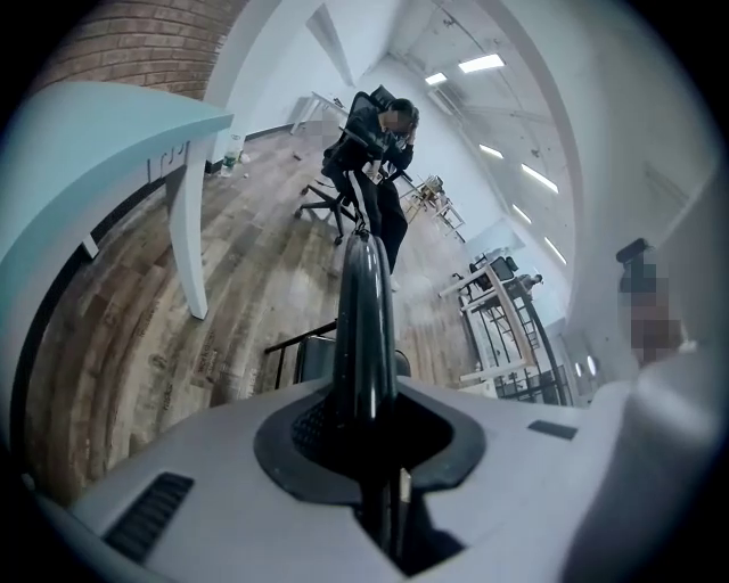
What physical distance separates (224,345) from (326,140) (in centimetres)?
420.9

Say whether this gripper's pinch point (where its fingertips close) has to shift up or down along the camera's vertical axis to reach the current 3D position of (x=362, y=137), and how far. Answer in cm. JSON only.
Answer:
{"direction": "up", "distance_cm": 99.9}

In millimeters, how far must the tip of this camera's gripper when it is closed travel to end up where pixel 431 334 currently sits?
1747

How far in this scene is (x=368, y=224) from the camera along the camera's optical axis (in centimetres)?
106.1

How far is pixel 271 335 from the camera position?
751mm

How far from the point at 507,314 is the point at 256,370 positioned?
2.14 meters

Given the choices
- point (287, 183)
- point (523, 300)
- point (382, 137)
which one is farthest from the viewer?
point (523, 300)

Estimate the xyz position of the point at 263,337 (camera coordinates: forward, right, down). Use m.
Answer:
(0.721, -0.463, 0.210)

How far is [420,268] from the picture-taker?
7.690 feet

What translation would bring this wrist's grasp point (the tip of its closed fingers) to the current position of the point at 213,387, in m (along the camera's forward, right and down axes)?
(0.379, -0.588, 0.316)

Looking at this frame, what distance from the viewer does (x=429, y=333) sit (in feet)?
5.50

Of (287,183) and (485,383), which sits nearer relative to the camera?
(485,383)

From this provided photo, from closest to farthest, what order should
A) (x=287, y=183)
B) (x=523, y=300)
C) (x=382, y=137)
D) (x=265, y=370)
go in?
(x=265, y=370), (x=382, y=137), (x=287, y=183), (x=523, y=300)

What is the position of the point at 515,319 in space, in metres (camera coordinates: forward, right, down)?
(1.405, 1.535, 0.274)

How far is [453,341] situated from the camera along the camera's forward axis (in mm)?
1957

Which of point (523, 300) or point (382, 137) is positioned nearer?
point (382, 137)

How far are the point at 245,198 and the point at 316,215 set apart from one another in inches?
23.49

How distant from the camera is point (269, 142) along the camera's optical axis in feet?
5.13

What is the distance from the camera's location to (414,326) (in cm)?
154.7

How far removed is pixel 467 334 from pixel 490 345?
57.0 cm

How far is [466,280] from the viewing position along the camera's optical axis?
2047 mm

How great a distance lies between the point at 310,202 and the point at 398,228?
2.812ft

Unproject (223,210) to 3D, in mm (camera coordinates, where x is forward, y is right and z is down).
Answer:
(855, -887, -524)

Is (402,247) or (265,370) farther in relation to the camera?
(402,247)

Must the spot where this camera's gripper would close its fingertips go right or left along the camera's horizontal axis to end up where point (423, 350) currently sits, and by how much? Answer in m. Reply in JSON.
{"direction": "right", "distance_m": 0.526}

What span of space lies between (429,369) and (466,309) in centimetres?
166.1

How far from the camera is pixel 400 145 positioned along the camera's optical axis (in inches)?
44.74
